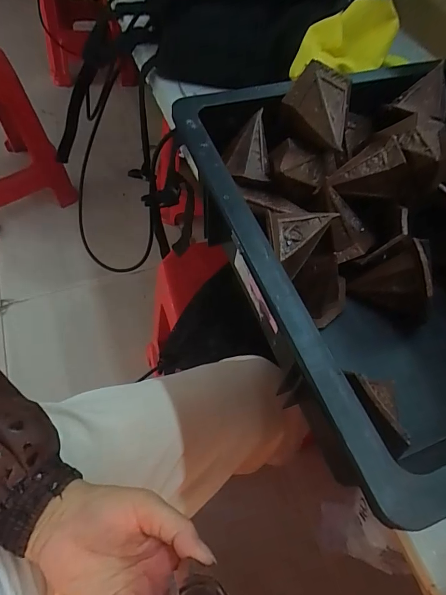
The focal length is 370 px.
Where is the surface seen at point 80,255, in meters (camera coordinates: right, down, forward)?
(-0.475, -0.141, 1.237)

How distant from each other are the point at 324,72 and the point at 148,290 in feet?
3.038

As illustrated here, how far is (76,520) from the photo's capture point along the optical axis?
24.5 centimetres

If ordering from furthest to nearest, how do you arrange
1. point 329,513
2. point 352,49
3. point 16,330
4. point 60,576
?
1. point 16,330
2. point 329,513
3. point 352,49
4. point 60,576

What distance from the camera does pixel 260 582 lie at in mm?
788

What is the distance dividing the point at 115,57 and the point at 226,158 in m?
0.390

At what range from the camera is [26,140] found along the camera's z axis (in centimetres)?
118.7

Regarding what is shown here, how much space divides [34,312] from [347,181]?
107.2cm

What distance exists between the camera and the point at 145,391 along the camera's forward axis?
36.2 centimetres

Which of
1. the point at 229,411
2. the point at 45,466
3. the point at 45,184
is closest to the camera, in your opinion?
the point at 45,466

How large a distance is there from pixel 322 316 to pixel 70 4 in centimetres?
194.7

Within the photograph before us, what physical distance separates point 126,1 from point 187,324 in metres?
0.525

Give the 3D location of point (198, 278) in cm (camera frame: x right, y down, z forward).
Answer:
(-4.6, -3.6, 70.7)

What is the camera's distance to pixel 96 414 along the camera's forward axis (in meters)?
0.341

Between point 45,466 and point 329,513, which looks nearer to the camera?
point 45,466

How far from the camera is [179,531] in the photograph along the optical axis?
0.240 m

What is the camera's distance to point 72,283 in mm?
1196

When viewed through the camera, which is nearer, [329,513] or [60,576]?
[60,576]

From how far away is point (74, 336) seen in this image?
115.2cm

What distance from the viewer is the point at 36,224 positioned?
1229 millimetres

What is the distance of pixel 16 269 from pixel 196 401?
1150 millimetres

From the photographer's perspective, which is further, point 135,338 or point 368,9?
point 135,338

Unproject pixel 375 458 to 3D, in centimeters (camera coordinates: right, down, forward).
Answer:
(6.8, 7.1, 16.5)
